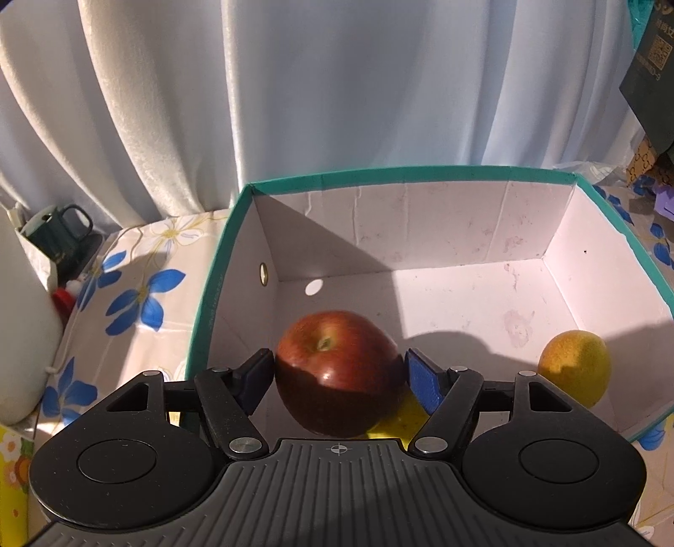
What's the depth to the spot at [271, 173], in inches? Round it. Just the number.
14
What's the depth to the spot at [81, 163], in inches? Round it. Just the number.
11
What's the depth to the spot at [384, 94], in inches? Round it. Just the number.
13
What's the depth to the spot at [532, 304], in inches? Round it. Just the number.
10
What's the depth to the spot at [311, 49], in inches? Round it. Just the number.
10
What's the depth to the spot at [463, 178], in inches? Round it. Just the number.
9
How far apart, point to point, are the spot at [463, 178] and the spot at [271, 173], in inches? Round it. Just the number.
9
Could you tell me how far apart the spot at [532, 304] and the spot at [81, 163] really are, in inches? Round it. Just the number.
21
